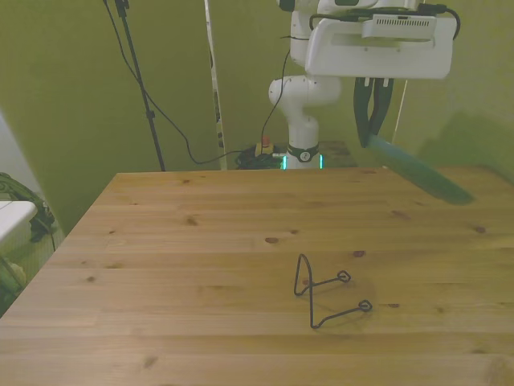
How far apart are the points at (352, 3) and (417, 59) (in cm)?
11.8
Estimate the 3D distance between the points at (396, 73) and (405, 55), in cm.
2.5
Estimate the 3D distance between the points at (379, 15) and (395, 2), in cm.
2.3
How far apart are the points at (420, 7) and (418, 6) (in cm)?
1.1
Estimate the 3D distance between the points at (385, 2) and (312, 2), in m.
0.49
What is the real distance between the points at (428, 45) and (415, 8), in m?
0.05
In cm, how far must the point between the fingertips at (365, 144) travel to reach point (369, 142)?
0.9
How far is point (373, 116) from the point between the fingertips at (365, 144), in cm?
4.4
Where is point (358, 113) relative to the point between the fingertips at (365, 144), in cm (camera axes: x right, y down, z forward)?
-1.6, -4.3, -1.6
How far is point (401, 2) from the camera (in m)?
0.38
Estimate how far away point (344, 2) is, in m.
0.39
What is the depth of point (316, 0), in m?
0.80
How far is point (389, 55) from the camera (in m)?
0.42
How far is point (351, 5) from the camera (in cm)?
39.3
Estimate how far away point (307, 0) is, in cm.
80.0
